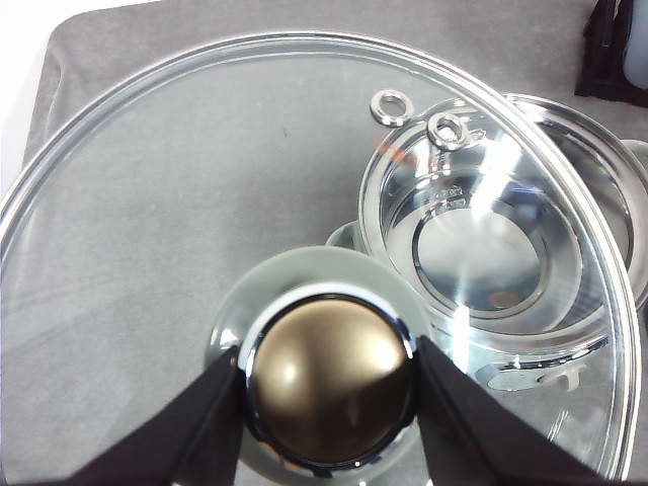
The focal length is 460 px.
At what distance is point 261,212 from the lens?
56.0 cm

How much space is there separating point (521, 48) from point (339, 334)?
65.9 centimetres

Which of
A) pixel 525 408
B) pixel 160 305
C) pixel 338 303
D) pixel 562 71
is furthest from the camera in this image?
pixel 562 71

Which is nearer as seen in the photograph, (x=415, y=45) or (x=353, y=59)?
(x=353, y=59)

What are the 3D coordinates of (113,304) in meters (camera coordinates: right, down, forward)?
(-0.251, 0.070, 0.520)

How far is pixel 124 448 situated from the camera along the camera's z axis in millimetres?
76

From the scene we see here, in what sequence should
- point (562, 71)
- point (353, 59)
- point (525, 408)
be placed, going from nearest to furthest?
point (353, 59)
point (525, 408)
point (562, 71)

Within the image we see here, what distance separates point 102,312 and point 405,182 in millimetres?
362

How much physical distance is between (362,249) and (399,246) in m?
0.065

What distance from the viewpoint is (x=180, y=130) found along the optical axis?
62.6cm

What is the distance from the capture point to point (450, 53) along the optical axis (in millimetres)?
648

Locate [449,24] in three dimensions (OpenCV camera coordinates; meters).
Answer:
(0.163, -0.316, 0.672)

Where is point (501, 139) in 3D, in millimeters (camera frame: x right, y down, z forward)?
(64, -40, 181)

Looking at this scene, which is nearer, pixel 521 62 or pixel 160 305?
pixel 160 305

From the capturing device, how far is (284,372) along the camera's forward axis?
10.5cm

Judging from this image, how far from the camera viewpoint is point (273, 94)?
2.107 feet

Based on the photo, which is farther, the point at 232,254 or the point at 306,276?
the point at 232,254

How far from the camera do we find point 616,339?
6.95 inches

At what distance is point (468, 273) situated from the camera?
1.379 ft

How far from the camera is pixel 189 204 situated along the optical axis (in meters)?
0.573

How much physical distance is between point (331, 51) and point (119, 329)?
44.4cm

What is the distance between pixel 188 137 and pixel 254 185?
12.6 centimetres
